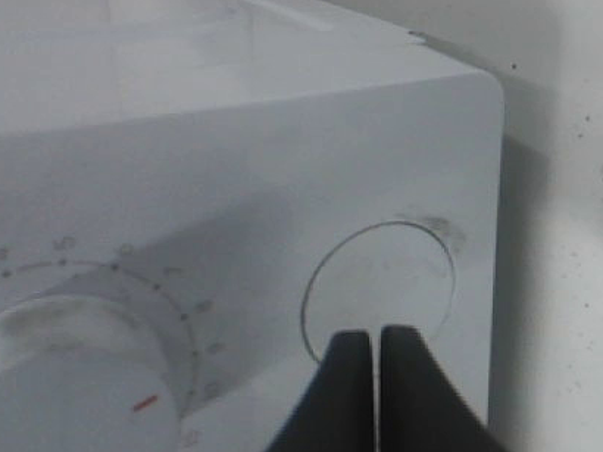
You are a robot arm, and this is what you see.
distance from camera to the spot at pixel column 49, row 172? In centimeters, please.
12.0 centimeters.
distance from camera to the spot at pixel column 531, row 118? In centimeters, please.
16.3 centimeters.
distance from camera to the spot at pixel column 594, row 405? In centimeters, please.
15.7 centimeters.
distance from camera to the spot at pixel column 425, row 427? In centimeters, please.
8.7 centimeters.
distance from camera to the spot at pixel column 274, row 268? In centimeters, please.
13.8 centimeters.
distance from camera to the spot at pixel column 196, row 19? In centimeters, please.
20.8 centimeters.
What's the distance from my viewpoint to the spot at pixel column 13, row 236? In centimeters, please.
12.2 centimeters.
